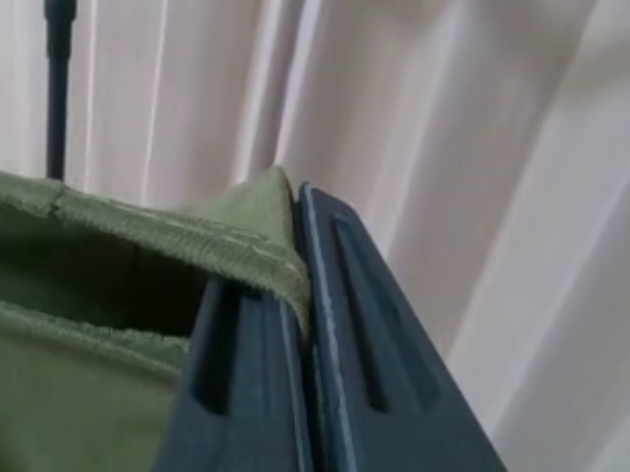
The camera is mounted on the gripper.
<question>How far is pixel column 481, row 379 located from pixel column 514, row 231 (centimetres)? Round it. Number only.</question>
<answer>20</answer>
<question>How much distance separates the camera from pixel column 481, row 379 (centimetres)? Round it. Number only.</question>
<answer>77</answer>
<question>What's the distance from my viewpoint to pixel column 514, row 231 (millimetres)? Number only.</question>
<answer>664</answer>
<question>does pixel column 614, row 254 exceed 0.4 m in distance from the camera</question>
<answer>yes</answer>
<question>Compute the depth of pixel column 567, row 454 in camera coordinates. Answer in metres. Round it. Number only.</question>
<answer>0.74</answer>
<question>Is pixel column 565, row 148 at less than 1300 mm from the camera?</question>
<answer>yes</answer>
